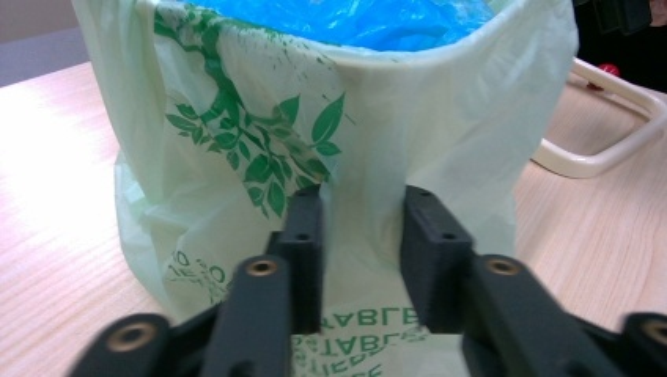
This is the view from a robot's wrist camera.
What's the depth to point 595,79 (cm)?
Depth: 36 cm.

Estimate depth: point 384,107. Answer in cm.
Close to 8 cm.

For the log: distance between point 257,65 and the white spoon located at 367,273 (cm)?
I don't see a white spoon.

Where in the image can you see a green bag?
378,134

